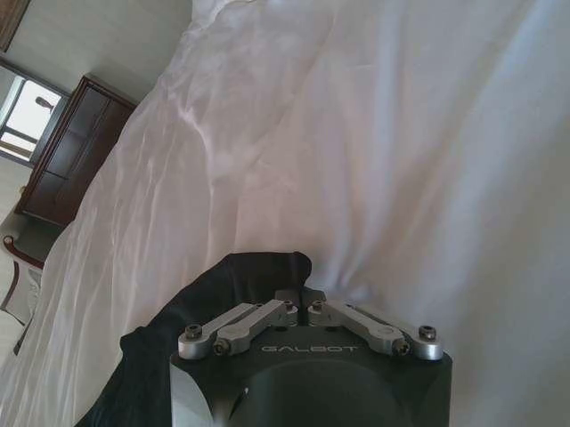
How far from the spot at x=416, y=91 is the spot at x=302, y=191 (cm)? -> About 9.8 cm
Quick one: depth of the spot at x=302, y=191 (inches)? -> About 9.9 in
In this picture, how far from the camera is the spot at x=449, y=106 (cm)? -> About 18.0 cm
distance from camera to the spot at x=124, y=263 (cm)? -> About 52.1 cm
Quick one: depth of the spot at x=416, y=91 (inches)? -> About 7.9 in
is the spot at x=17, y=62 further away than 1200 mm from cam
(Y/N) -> Y
